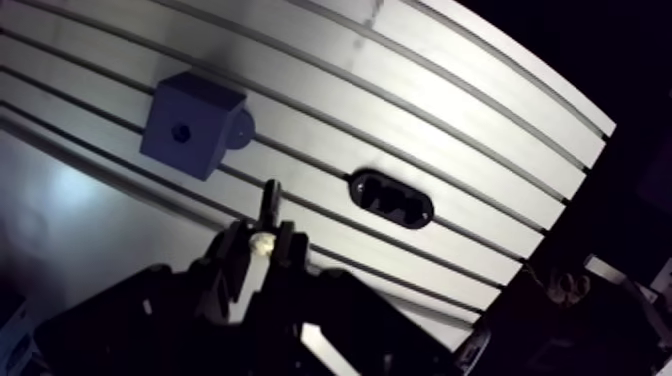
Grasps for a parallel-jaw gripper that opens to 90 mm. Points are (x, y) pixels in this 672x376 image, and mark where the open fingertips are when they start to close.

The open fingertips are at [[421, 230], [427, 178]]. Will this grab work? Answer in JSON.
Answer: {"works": true}

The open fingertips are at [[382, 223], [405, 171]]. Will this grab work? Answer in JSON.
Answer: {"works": true}

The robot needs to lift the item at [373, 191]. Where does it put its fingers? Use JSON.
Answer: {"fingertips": [[377, 219], [404, 172]]}

